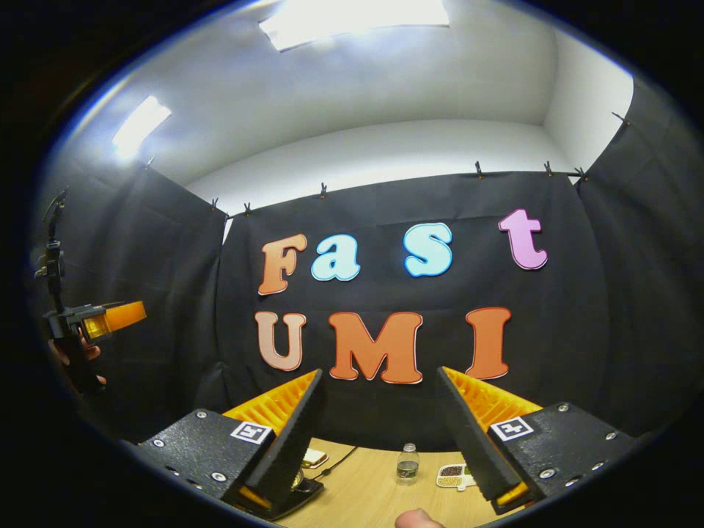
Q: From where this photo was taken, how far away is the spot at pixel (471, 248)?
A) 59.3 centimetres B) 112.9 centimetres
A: A)
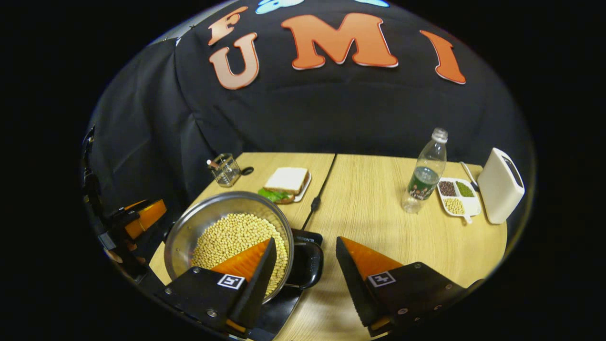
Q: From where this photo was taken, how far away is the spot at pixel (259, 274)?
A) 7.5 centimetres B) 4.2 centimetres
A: A)
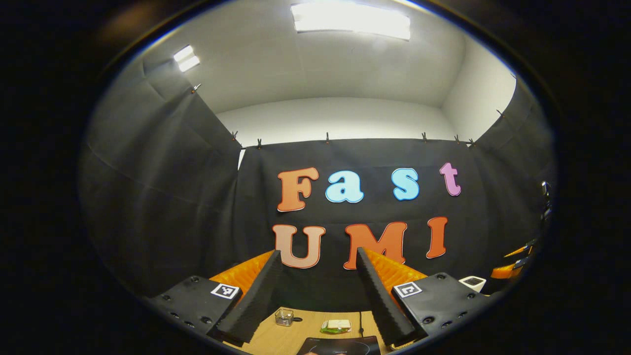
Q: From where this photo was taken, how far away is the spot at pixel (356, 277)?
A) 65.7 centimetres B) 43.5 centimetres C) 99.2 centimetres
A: A)
